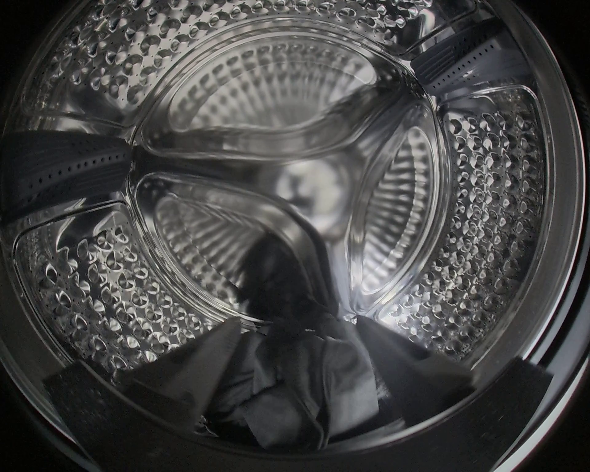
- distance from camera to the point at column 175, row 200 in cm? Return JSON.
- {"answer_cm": 18.9}
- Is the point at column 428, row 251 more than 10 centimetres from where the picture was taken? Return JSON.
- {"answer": true}
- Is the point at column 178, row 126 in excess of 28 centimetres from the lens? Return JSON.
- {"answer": false}
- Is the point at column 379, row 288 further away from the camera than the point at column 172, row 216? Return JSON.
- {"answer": true}
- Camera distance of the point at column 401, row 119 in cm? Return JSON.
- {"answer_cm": 17.5}
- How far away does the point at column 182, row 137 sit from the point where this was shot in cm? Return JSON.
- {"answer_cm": 15.5}
